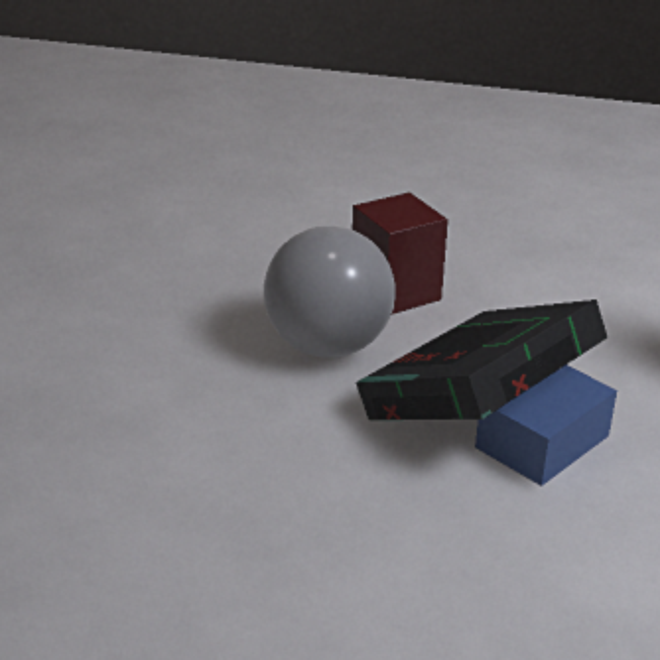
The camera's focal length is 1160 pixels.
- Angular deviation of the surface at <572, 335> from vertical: 29 deg
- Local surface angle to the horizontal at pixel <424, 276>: 90 deg
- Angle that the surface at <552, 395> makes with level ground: 0 deg
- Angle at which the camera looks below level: 32 deg
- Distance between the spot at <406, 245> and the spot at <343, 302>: 0.081 m
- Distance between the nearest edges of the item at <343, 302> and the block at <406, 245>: 0.012 m
